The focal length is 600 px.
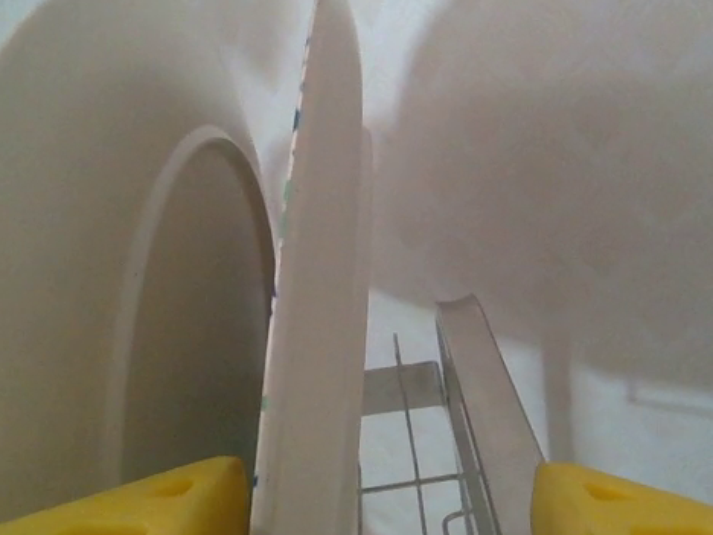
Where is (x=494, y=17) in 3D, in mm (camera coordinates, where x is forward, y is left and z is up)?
(289, -68, 123)

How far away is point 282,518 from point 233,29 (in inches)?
15.53

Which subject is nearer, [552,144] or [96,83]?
[96,83]

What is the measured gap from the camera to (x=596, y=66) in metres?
0.269

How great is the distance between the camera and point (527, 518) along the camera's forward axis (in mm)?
160

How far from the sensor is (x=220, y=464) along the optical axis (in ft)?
0.289

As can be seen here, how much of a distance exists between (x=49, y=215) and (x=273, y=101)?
13.13 inches

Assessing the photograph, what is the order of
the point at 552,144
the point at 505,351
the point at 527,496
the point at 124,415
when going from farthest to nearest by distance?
1. the point at 505,351
2. the point at 552,144
3. the point at 527,496
4. the point at 124,415

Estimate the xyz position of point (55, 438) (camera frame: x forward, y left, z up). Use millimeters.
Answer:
(99, 49, -28)

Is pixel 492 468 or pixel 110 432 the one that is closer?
pixel 110 432

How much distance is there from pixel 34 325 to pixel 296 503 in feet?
0.166

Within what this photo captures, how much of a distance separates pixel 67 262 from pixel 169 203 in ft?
0.138

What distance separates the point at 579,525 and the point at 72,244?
9.1cm

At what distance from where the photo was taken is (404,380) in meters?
0.338

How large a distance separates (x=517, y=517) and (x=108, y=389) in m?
0.111

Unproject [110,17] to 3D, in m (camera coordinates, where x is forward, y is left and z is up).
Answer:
(0.126, 0.051, 0.052)

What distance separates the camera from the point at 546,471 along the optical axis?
0.276 ft

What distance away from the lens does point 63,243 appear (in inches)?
4.11

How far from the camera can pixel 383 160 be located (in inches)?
14.83

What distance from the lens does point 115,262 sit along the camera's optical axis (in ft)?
0.389

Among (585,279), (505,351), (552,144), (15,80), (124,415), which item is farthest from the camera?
(505,351)

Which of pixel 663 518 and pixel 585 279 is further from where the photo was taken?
pixel 585 279

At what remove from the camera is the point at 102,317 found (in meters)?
0.114
